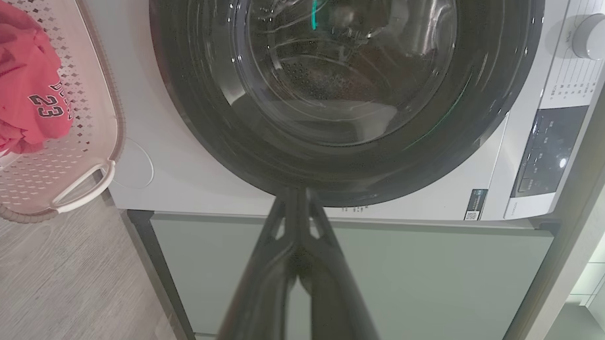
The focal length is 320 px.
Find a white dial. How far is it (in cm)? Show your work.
Position in the image: (598, 36)
Edges: (593, 59), (602, 14)
Apparent span = sqrt((602 - 593)^2 + (59 - 14)^2) = 46 px
Physical span: about 5.5 cm
Distance from the camera = focal length * physical span / apparent span = 320 * 5.5 / 46 = 38.3 cm
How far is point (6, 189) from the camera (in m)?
0.404
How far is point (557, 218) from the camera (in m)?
0.599
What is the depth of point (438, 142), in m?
0.470
